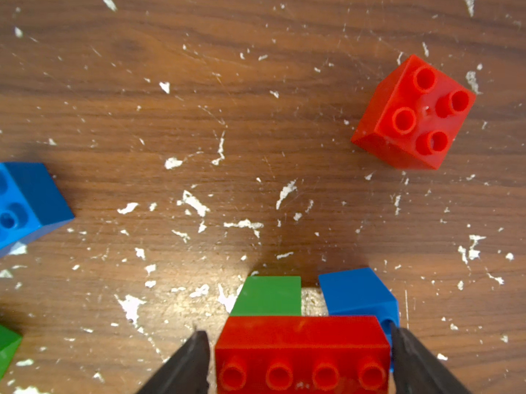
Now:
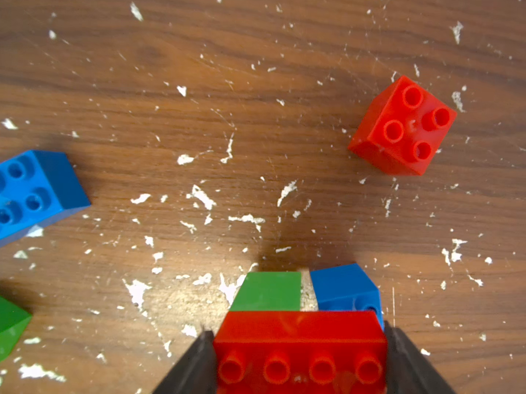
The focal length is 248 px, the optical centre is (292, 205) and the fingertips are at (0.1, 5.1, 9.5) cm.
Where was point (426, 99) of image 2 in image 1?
[440, 82]
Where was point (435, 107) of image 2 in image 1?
[451, 90]
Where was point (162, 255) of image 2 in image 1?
[154, 267]
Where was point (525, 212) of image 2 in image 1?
out of view
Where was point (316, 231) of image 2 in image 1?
[319, 234]
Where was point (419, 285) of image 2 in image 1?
[434, 286]
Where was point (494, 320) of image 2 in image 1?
[517, 320]
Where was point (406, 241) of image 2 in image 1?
[418, 240]
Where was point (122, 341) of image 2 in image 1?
[119, 359]
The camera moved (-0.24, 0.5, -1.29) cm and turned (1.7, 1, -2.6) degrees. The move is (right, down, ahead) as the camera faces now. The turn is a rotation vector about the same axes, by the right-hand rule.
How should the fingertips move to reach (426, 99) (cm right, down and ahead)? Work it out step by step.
Same point in image 1: (440, 82)
Lens distortion: small
Corrected for the turn = (440, 82) rotated by (-1.7, -1, 2.6) degrees = (437, 99)
Parallax in x = 437 - 426 = 11 px
Pixels from centre = 437 - 292 = 145 px
Depth = (focal length × move right - pixels from centre × move ahead) / parallax = (248 × (-0.24) - 145 × (-1.29)) / 11 = (-59.52 - (-187.05)) / 11 = 127.53 / 11 = 11.6 cm
Right of the camera ≈ 6.2 cm
Down from the camera ≈ -4.6 cm
Offset = (right, down, depth) - fingertips = (6.2, -4.6, 11.6) - (0.1, 5.1, 9.5) = (6.1, -9.7, 2.1) cm
Between the fingers? no
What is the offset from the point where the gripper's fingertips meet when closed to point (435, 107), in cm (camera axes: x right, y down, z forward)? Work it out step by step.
Same point in image 1: (451, 90)
Lens distortion: small
Corrected for the turn = (451, 90) rotated by (-1.7, -1, 2.6) degrees = (448, 107)
Parallax in x = 448 - 435 = 13 px
Pixels from centre = 448 - 292 = 156 px
Depth = (focal length × move right - pixels from centre × move ahead) / parallax = (248 × (-0.24) - 156 × (-1.29)) / 13 = (-59.52 - (-201.24)) / 13 = 141.72 / 13 = 10.9 cm
Right of the camera ≈ 6.2 cm
Down from the camera ≈ -4.0 cm
Offset = (right, down, depth) - fingertips = (6.2, -4.0, 10.9) - (0.1, 5.1, 9.5) = (6.1, -9.1, 1.4) cm
Between the fingers? no
